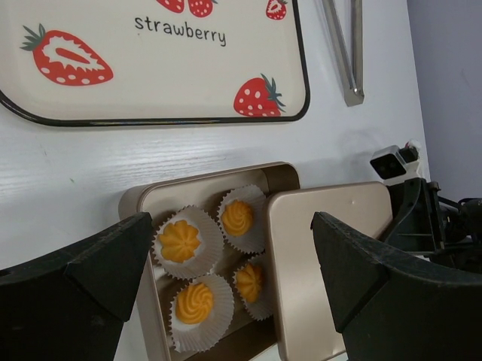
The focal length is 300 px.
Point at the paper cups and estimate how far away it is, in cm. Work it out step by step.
Position in the image: (208, 252)
Edges: (163, 267), (217, 223)
Size in the image = √((217 − 163)² + (267 − 223)²) = 70 px
True size ≈ 6.6 cm
Distance = focal length × true size / size in the image = 300 × 6.6 / 70 = 28.3 cm
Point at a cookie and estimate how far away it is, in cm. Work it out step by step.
Position in the image: (180, 241)
Edges: (175, 222), (185, 261)
Size in the image = √((185 − 175)² + (261 − 222)²) = 40 px
True size ≈ 3.9 cm
Distance = focal length × true size / size in the image = 300 × 3.9 / 40 = 29.2 cm
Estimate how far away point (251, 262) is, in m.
0.346
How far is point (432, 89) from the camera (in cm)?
68.3
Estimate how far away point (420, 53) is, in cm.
69.0
